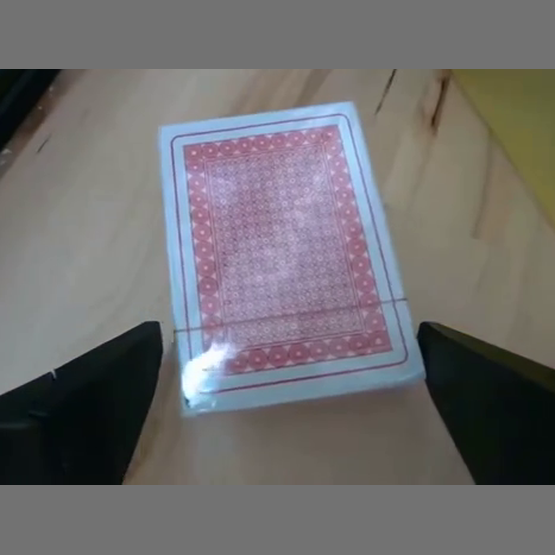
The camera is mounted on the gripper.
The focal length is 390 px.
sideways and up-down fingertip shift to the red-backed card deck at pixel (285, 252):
Left: 2 millimetres and up: 23 millimetres.
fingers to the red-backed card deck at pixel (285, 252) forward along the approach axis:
13 millimetres.
